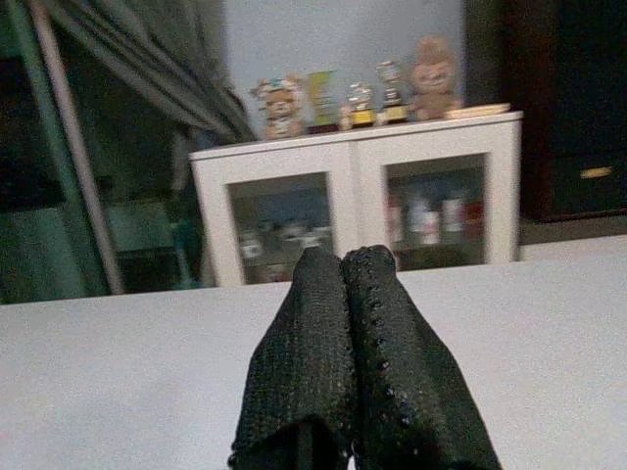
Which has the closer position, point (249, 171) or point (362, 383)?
point (362, 383)

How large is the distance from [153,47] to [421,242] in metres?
0.883

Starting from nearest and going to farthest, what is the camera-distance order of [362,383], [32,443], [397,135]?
[362,383] → [32,443] → [397,135]

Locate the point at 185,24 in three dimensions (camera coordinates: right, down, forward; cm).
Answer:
(-34.2, -54.6, 105.1)

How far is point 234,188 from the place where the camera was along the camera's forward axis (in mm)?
909

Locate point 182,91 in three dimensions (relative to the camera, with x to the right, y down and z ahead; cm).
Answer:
(-37.1, -39.1, 111.5)

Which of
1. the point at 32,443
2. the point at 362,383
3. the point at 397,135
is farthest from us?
the point at 397,135

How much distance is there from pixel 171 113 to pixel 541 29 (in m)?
0.951

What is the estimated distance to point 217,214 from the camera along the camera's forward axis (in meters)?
0.910

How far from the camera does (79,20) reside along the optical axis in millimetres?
1063

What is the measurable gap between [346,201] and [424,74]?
17.85 inches

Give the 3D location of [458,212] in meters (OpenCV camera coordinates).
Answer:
(0.358, -0.044, 0.983)

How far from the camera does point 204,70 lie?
1.087 m

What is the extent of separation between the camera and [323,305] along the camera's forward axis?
0.071 m

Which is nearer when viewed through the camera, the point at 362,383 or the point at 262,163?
the point at 362,383

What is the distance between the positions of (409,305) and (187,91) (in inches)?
46.39

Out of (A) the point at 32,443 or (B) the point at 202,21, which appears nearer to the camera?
(A) the point at 32,443

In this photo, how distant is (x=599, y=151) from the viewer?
2.950 feet

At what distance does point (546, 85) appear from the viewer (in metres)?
0.882

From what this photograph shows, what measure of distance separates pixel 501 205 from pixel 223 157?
63.6 centimetres

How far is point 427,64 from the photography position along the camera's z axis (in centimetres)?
107.5

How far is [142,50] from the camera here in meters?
1.081

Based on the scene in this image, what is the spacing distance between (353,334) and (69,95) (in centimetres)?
145.9
